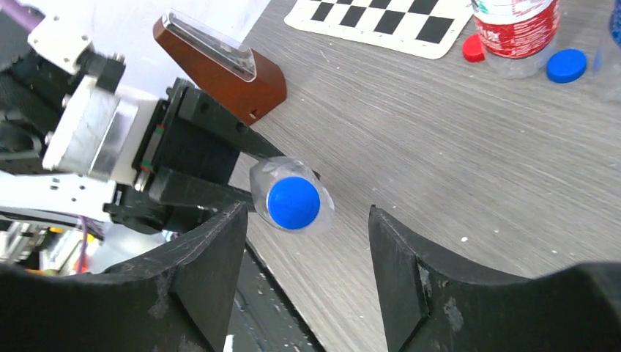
On the screen, to get to the blue cap at pixel column 294, row 202, which vertical direction does the red cap at pixel column 473, row 47 need to take?
Answer:
down
Is the blue cap at pixel column 294, row 202 too wide relative to a 12 millimeters gripper opening? True or false?
Answer:
True.
From the camera's viewpoint, does the blue cap at pixel column 294, row 202 sit closer or farther than the red cap at pixel column 473, row 47?
Answer:
closer
The blue cap at pixel column 294, row 202 is where the bottle at pixel column 516, row 22 has to end up. Which way does it move, left or right?
Answer:
left
